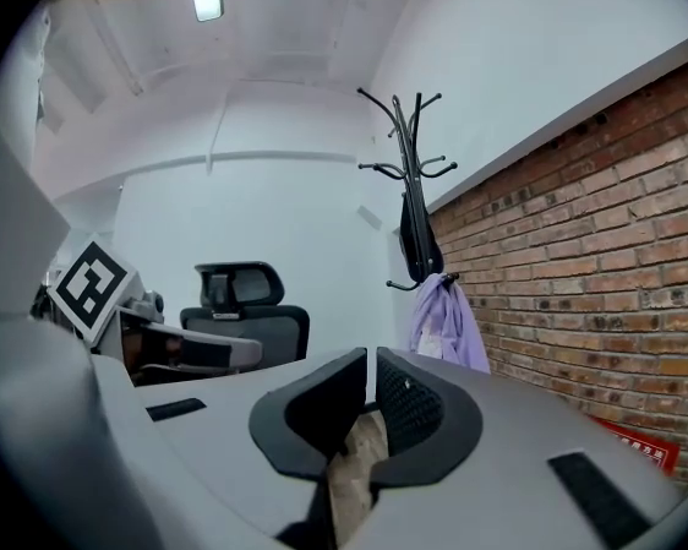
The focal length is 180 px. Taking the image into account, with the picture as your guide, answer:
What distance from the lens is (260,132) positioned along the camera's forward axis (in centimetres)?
128.7

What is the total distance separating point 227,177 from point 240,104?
2.732ft

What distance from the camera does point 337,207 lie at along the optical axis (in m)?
1.392

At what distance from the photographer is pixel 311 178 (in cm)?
136.9

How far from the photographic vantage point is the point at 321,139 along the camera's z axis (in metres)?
1.373

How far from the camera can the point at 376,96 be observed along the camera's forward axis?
1.286 m

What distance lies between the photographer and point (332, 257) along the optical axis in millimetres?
1355

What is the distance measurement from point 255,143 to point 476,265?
71.65 inches

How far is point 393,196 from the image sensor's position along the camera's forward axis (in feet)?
3.892

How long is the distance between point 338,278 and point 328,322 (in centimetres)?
32.1

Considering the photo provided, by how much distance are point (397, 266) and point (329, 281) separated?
49.7cm

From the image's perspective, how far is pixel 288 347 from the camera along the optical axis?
66.3cm

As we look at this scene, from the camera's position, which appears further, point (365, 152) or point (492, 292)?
point (365, 152)

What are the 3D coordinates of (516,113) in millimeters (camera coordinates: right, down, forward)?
(513, -491, 291)

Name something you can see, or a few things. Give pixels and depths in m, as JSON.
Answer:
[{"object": "rack", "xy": [408, 145], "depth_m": 0.475}]

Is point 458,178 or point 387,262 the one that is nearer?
point 458,178

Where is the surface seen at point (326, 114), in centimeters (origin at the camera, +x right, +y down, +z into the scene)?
(-21.1, -150.1, 139.1)

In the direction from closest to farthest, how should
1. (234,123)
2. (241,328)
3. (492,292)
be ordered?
(241,328)
(492,292)
(234,123)
